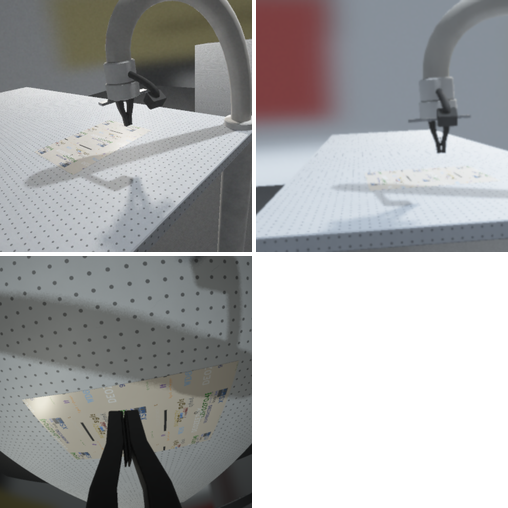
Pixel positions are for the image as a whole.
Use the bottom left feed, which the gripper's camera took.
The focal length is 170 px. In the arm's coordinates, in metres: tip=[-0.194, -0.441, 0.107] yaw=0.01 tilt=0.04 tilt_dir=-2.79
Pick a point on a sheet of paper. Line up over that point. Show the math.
Sheet of paper: pixel (157, 401)
Where the gripper would land: (118, 350)
Offset right in the image: about 0.053 m
Offset up in the image: about -0.080 m
Image right, in the arm's axes = (cos(yaw), sin(yaw)) = (cos(0.01), sin(0.01)) = (1.000, 0.010)
Image up, in the arm's axes = (-sin(yaw), cos(yaw)) = (-0.010, 1.000)
Move = offset right * image right + offset up * image up = 0.053 * (1.000, 0.010) + (-0.080) * (-0.010, 1.000) = (0.054, -0.079) m
Target = tip + move = (-0.194, -0.441) + (0.054, -0.079) = (-0.140, -0.520) m
Length of the move = sqrt(0.054^2 + (-0.079)^2) = 0.096 m
Lined up before moving (within 0.02 m)? 0.096 >= 0.02, so no
